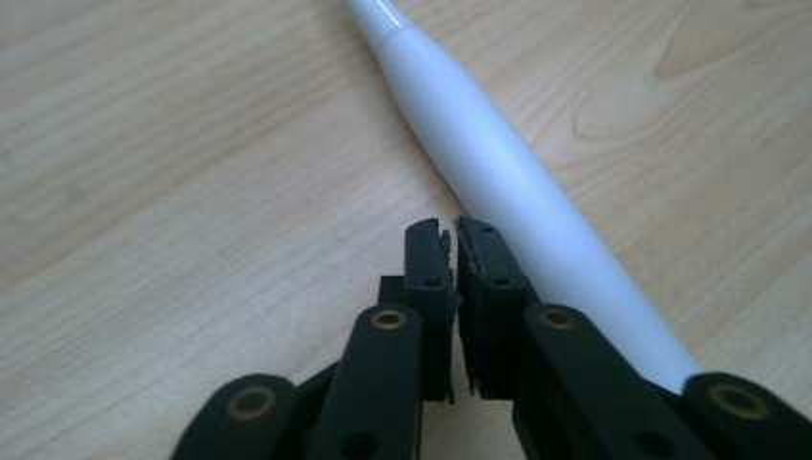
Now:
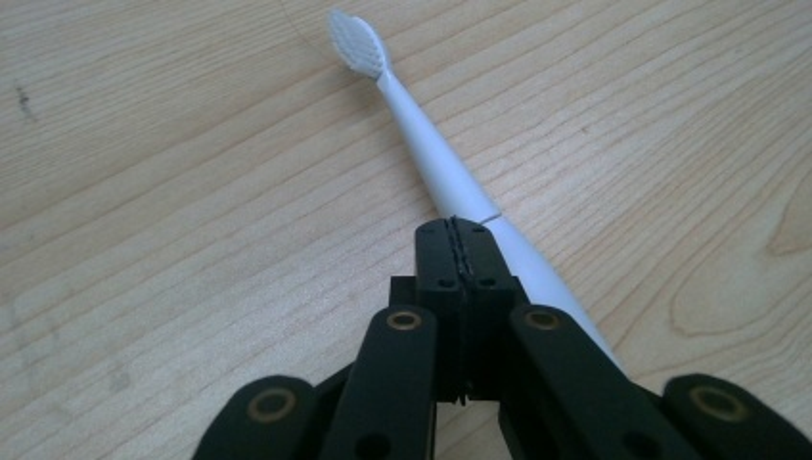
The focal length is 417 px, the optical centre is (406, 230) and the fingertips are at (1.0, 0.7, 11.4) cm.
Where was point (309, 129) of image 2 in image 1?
out of view
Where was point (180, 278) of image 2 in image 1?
[130, 110]
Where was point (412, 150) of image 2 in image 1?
out of view
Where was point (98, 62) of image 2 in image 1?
out of view
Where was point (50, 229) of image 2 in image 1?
out of view
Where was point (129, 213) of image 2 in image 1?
[75, 57]
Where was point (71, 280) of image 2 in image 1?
[22, 114]
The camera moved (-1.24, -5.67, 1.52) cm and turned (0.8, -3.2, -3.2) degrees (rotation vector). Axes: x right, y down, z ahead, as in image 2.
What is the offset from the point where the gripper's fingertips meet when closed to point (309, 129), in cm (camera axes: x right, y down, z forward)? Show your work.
Same point in image 1: out of view, so can't triangulate
Estimated depth ≈ 14.0 cm
Right of the camera = (x - centre x) · depth / focal length = (309 - 406) · 14.0 / 417 = -3.3 cm
Down from the camera = (y - centre y) · depth / focal length = (129 - 230) · 14.0 / 417 = -3.4 cm
From the fingertips = (right, down, depth) - fingertips = (-3.3, -3.4, 14.0) - (1.0, 0.7, 11.4) = (-4.3, -4.1, 2.6) cm
Between the fingers? no
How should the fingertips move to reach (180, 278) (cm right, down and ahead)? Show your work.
Same point in image 1: (130, 110)
Lens distortion: small
Corrected for the turn = (130, 110) rotated by (-0.8, 3.2, 3.2) degrees = (170, 106)
Parallax in y = 106 - 278 = -172 px
Pixels from centre = 106 - 230 = -124 px
Depth = (focal length · move down - pixels from centre · move ahead) / parallax = (417 · (-5.67) - (-124) · 1.52) / (-172) = (-2364.39 - (-188.48)) / (-172) = -2175.91 / (-172) = 12.7 cm
Right of the camera = (x - centre x) · depth / focal length = (180 - 406) · 12.7 / 417 = -6.9 cm
Down from the camera = (y - centre y) · depth / focal length = (278 - 230) · 12.7 / 417 = 1.5 cm
From the fingertips = (right, down, depth) - fingertips = (-6.9, 1.5, 12.7) - (1.0, 0.7, 11.4) = (-7.9, 0.8, 1.3) cm
Between the fingers? no
